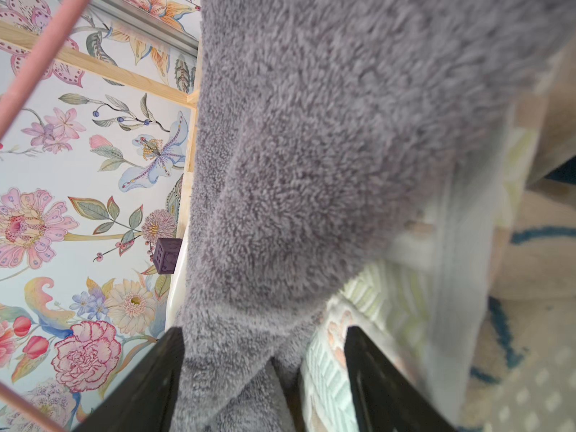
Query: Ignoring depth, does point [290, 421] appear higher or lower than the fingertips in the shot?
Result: lower
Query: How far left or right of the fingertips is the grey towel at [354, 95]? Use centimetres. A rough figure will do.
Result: right by 2 centimetres
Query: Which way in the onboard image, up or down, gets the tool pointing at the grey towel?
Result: up
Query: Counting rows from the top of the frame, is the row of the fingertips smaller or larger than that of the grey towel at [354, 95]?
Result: larger
